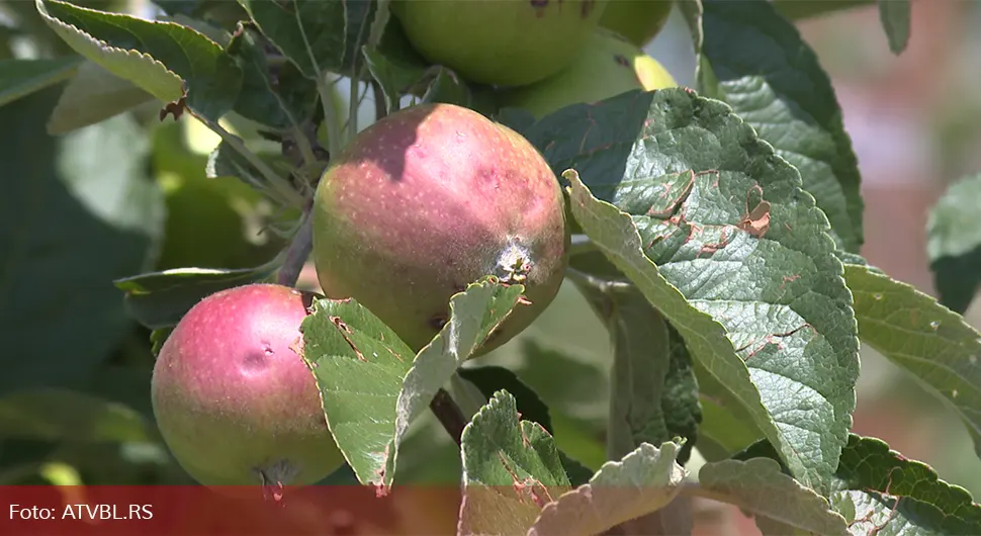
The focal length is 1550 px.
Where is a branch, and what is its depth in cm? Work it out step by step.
Location: (297, 250)
Edges: (285, 285), (313, 199)
Span in the image = sqrt((313 - 285)^2 + (285 - 199)^2) = 90 px
Real span: about 2.2 cm
Depth = focal length * real span / span in the image = 1550 * 2.2 / 90 = 37.9 cm
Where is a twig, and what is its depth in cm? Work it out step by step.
Location: (257, 164)
Edges: (194, 115), (301, 205)
Span in the image = sqrt((301 - 194)^2 + (205 - 115)^2) = 140 px
Real span: about 3.6 cm
Depth = focal length * real span / span in the image = 1550 * 3.6 / 140 = 39.9 cm
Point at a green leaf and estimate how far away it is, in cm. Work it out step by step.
Location: (722, 255)
Edges: (607, 100), (846, 434)
Span in the image = sqrt((846 - 607)^2 + (434 - 100)^2) = 411 px
Real span: about 9.5 cm
Depth = focal length * real span / span in the image = 1550 * 9.5 / 411 = 35.8 cm
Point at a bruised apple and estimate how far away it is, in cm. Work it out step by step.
Location: (438, 220)
Edges: (314, 220), (562, 217)
Span in the image = sqrt((562 - 314)^2 + (220 - 217)^2) = 248 px
Real span: about 5.5 cm
Depth = focal length * real span / span in the image = 1550 * 5.5 / 248 = 34.4 cm
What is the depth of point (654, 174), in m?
0.375
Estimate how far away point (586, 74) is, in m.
0.412
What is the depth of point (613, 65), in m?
0.415
